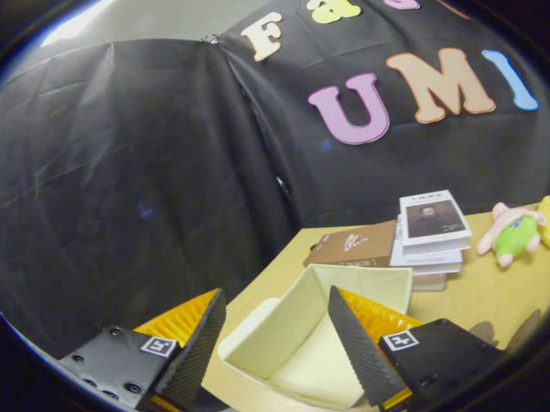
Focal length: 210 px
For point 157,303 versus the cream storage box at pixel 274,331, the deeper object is point 157,303.
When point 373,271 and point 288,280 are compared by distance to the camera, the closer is point 373,271.
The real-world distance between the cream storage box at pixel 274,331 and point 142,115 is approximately 86.3 cm.
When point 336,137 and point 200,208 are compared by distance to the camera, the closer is point 200,208.
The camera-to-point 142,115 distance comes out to 60.7 cm.
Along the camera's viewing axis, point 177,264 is 62.7 cm out.
